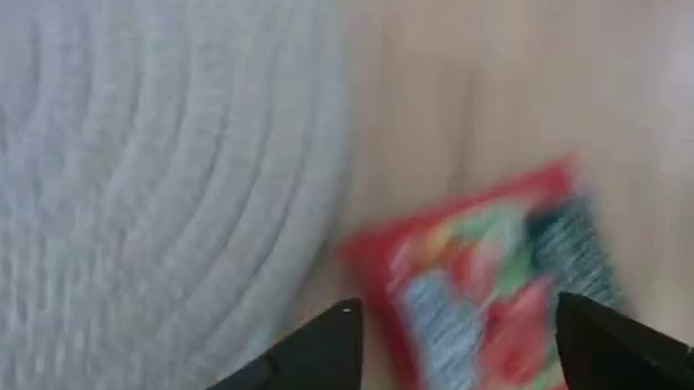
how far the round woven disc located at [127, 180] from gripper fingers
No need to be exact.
Close to 8 centimeters.
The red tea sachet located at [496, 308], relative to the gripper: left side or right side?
Should be right.
